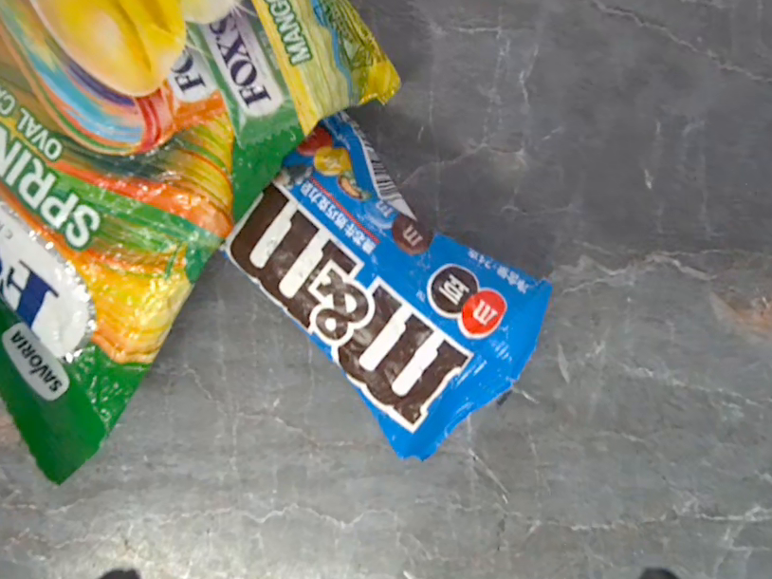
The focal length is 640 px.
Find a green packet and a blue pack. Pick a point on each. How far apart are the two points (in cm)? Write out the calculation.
Green packet: at (137, 47), depth ≈ 16.1 cm
Blue pack: at (427, 321), depth ≈ 17.2 cm
Difference across the image ≈ 9.9 cm
Depth difference = 17.2 − 16.1 = 1.1 cm
Total distance = √(difference across the image² + depth difference²) = √(9.9² + 1.1²) = 10.0 cm
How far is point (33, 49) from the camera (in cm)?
16.3
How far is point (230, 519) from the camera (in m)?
0.20
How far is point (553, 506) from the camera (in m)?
0.19
